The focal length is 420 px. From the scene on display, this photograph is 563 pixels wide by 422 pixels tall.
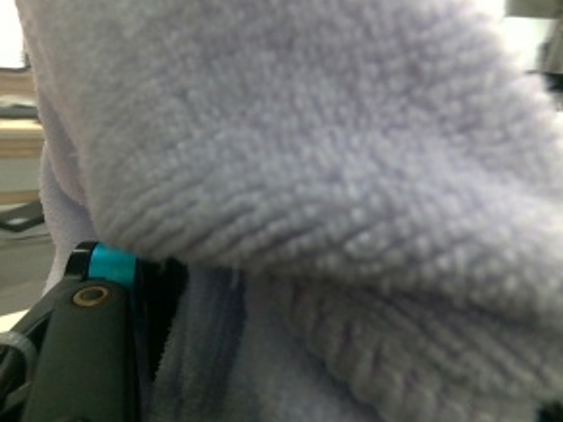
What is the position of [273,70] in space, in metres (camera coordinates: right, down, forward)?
(-0.001, -0.019, 0.058)

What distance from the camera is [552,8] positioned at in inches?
118.01

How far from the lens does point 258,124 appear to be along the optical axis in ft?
0.190

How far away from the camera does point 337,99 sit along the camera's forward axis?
57 mm

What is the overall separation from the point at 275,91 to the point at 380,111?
1.4cm

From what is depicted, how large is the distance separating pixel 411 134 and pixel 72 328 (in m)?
0.059

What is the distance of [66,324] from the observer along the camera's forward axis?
6.6 centimetres

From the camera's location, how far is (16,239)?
1.881 m

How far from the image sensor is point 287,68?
5.8 cm

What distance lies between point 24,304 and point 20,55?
927mm

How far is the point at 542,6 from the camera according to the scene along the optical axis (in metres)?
3.001

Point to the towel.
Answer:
(339, 167)

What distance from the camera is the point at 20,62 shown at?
1.489m

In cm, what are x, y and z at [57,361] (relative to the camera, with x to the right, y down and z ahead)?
(-3.3, 2.2, 5.9)
